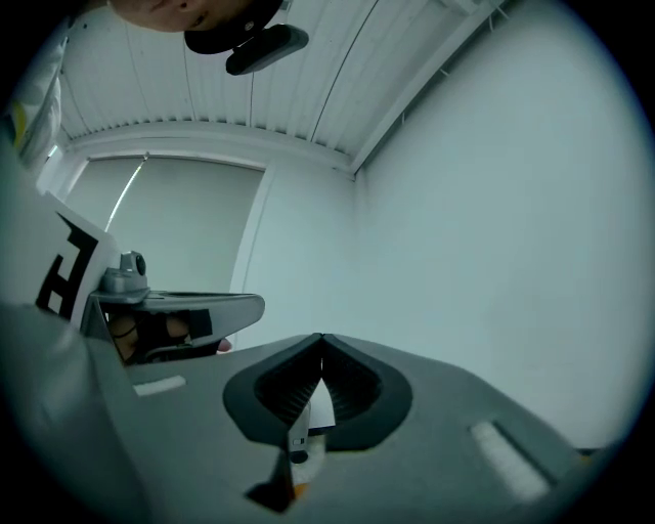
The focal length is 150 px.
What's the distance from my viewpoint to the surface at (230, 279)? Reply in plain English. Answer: The surface at (230, 279) lies at roughly 1130mm from the camera.
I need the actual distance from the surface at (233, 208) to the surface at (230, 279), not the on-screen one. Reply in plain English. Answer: In the real scene, the surface at (233, 208) and the surface at (230, 279) are separated by 670mm, point to point.
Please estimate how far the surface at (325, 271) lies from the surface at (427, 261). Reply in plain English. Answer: The straight-line distance between the surface at (325, 271) and the surface at (427, 261) is 752mm.
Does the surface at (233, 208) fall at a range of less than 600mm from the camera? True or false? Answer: false
